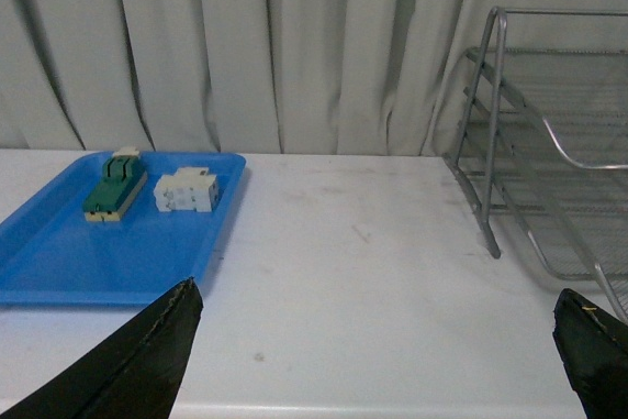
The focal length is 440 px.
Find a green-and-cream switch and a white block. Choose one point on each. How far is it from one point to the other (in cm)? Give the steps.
Green-and-cream switch: pixel (113, 190), depth: about 59.1 cm
White block: pixel (188, 193), depth: about 58.1 cm
Offset in the image plane: about 10.6 cm
Depth offset = 59.1 - 58.1 = 1.0 cm
Total distance = sqrt(offset in the image plane^2 + depth offset^2) = sqrt(10.6^2 + 1.0^2) = 10.6 cm
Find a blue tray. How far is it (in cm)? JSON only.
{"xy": [46, 253], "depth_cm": 51.7}
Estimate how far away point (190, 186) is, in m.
0.58
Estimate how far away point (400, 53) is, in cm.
65.2
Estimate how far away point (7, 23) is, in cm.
61.1
